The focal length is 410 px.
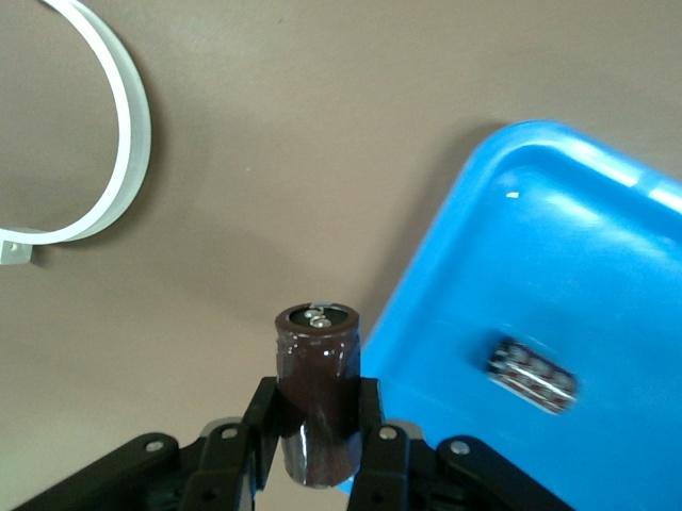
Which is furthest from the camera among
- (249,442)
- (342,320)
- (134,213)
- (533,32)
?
(134,213)

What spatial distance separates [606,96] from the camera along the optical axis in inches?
9.15

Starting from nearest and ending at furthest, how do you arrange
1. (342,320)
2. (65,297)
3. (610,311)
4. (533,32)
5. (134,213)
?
(342,320)
(533,32)
(610,311)
(134,213)
(65,297)

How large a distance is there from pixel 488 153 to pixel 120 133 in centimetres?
21.2

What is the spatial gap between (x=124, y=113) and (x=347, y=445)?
0.22m

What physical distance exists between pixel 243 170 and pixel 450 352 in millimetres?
182

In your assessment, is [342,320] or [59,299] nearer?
[342,320]

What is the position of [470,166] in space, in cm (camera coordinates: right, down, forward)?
(6.7, -5.0, 21.8)

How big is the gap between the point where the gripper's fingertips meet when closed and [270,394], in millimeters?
28

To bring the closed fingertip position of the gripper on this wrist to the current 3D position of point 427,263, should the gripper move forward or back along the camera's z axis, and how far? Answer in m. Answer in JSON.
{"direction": "forward", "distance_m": 0.068}

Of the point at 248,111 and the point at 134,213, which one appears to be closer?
the point at 248,111

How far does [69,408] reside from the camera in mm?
327

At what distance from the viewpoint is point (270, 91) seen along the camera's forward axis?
0.25 metres

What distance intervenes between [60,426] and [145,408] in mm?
80

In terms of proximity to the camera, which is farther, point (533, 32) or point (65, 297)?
point (65, 297)

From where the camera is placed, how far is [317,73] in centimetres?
24.8

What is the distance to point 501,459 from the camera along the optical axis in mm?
105

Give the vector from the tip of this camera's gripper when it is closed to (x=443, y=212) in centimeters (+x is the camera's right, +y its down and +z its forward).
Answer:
(6.5, -8.8, 6.1)

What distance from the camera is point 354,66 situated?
24.4 centimetres

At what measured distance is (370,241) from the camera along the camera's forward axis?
267 millimetres

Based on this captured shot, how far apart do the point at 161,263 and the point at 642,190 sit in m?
0.29

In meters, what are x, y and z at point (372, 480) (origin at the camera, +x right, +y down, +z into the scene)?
(0.006, 0.048, 0.090)

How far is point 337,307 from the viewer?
0.15 m

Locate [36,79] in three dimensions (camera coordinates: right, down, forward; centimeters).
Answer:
(-20.2, -11.9, 26.9)

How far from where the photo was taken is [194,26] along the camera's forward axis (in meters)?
0.25

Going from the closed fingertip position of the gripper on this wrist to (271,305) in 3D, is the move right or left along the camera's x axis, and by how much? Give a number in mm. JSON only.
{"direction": "left", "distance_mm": 40}
